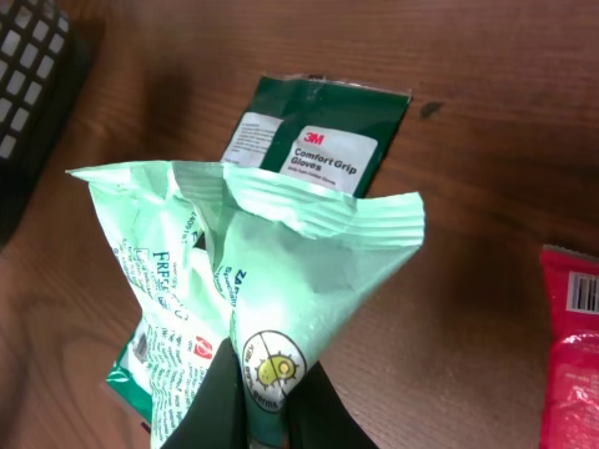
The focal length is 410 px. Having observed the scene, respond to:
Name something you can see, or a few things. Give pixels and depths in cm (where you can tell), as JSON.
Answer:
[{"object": "red pouch", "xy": [597, 337], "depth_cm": 18.6}, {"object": "packet", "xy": [260, 275]}]

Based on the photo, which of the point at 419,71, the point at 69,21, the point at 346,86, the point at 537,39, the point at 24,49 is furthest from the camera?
the point at 69,21

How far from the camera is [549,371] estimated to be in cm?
19.9

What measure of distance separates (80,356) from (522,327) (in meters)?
0.357

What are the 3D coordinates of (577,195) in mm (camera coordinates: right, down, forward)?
(148, -16, 233)

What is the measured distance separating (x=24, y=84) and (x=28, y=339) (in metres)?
0.294

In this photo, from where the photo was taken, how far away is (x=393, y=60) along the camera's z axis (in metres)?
0.308

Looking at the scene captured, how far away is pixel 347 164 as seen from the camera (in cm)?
28.6

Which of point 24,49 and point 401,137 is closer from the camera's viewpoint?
point 401,137

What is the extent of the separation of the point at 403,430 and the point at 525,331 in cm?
8.5

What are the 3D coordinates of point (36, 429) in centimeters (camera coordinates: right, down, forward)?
(-25.0, 19.6, 35.8)

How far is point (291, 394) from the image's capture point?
6.9 centimetres

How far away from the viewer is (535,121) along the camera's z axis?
0.830ft

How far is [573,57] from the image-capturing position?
255 mm

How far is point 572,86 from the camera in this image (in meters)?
0.250

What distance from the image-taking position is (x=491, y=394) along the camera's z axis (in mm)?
222

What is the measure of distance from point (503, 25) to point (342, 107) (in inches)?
4.50

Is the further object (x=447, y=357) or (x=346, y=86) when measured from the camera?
(x=346, y=86)
